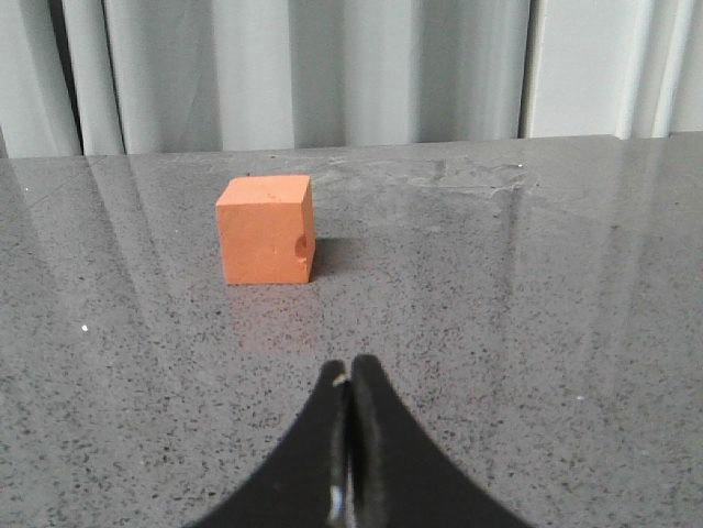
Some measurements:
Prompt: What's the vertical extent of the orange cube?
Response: It's 6.2 cm tall.

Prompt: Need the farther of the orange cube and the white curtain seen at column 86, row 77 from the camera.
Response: The white curtain, I'd say.

